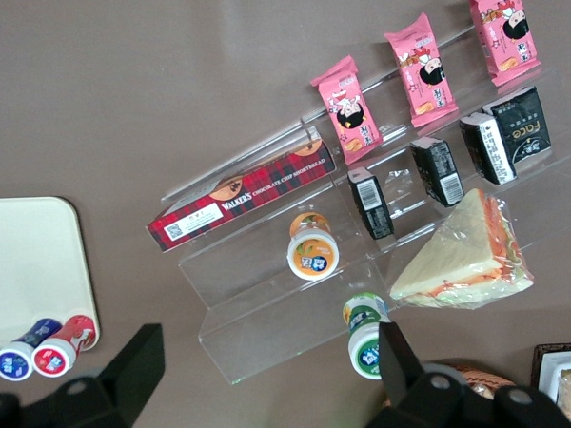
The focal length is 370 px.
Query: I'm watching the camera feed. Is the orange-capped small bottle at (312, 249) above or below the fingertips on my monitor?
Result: Above.
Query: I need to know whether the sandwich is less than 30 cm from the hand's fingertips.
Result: Yep.
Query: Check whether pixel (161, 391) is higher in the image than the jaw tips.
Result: Nope.
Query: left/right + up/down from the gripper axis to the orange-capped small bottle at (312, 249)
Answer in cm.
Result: Right by 2.5 cm / down by 2.9 cm.
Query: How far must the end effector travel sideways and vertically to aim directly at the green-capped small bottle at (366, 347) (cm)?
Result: Right by 7.5 cm / down by 11.2 cm.
